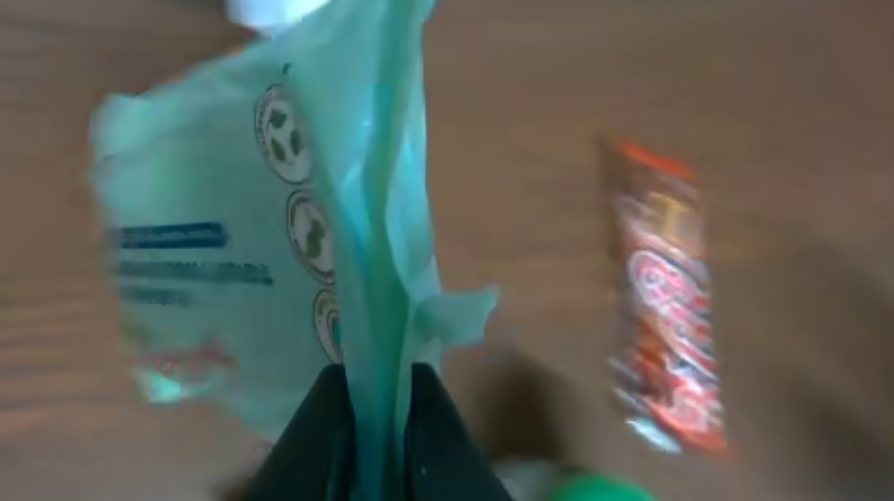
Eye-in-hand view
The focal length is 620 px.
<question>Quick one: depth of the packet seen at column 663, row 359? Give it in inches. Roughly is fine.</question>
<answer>The camera sees the packet seen at column 663, row 359 at a depth of 14 in.</answer>
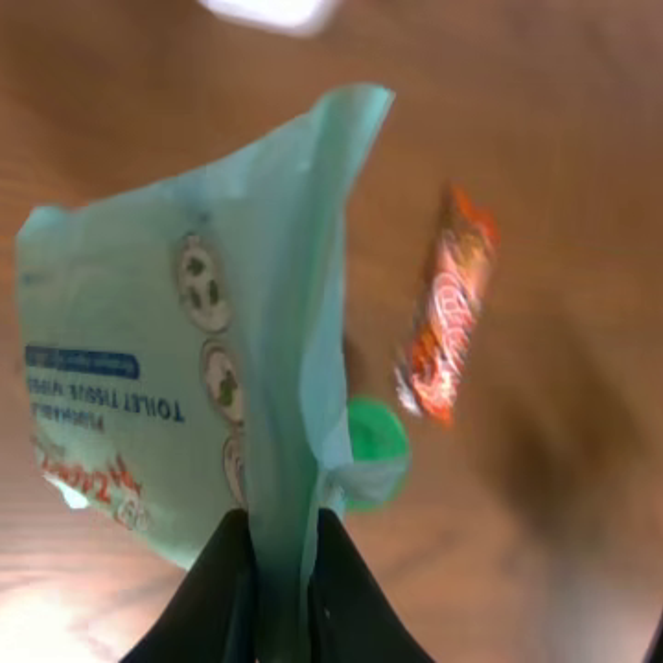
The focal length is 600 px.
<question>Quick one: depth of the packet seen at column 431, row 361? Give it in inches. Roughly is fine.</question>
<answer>The camera sees the packet seen at column 431, row 361 at a depth of 19 in.</answer>
